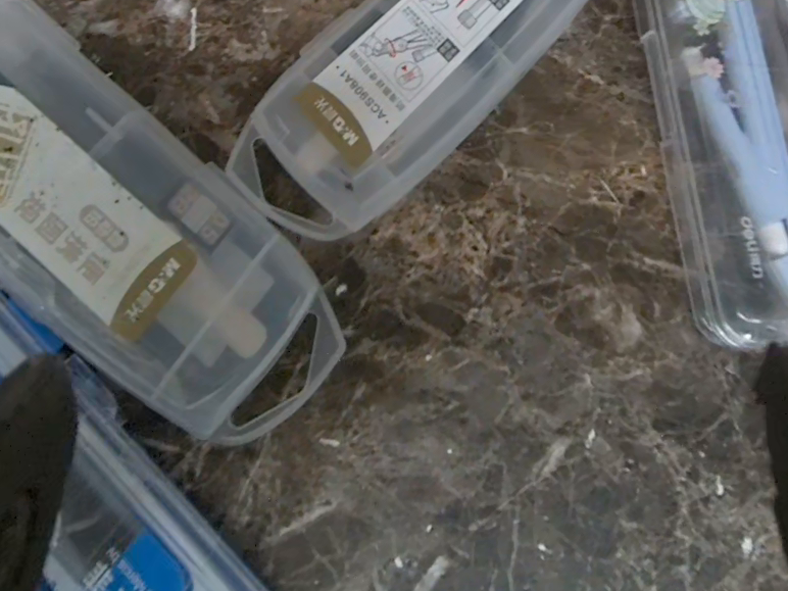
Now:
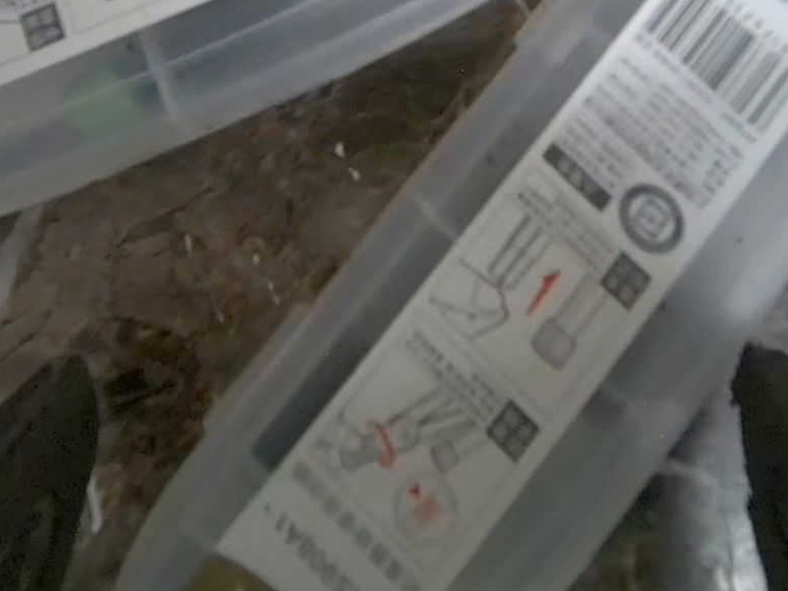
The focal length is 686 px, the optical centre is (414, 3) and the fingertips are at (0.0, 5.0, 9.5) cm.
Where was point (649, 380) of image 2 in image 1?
[506, 45]
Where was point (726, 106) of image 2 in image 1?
out of view
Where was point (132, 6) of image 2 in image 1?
out of view
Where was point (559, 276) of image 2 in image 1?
out of view
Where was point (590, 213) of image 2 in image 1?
out of view
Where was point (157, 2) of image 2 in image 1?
out of view
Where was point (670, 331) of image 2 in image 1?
[516, 26]
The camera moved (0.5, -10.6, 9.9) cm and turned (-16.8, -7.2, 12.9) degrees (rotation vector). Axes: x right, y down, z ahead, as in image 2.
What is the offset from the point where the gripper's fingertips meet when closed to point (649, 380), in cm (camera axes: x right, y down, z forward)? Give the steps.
In image 1: (506, 45)
Lens distortion: small
Without the rotation = (506, 45) rotated by (16.8, 7.2, -12.9) degrees = (584, -193)
Disparity in y = -193 - 380 = -573 px
Pixels from centre = -193 - 3 = -196 px
Depth = (focal length * move down - pixels from centre * move ahead) / disparity = (686 * (-10.6) - (-196) * 9.9) / (-573) = (-7271.6 - (-1940.4)) / (-573) = -5331.2 / (-573) = 9.3 cm
Right of the camera ~ 3.2 cm
Down from the camera ~ 4.8 cm
From the fingertips = (right, down, depth) - fingertips = (3.2, 4.8, 9.3) - (0.0, 5.0, 9.5) = (3.2, -0.2, -0.2) cm
Between the fingers? maybe
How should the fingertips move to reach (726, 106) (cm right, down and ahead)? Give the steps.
In image 1: out of view, so can't triangulate
Depth ~ 9.0 cm
Right of the camera = (x - centre x) * depth / focal length = (726 - 414) * 9.0 / 686 = 4.1 cm
Down from the camera = (y - centre y) * depth / focal length = (106 - 3) * 9.0 / 686 = 1.4 cm
From the fingertips = (right, down, depth) - fingertips = (4.1, 1.4, 9.0) - (0.0, 5.0, 9.5) = (4.1, -3.6, -0.5) cm
Between the fingers? no
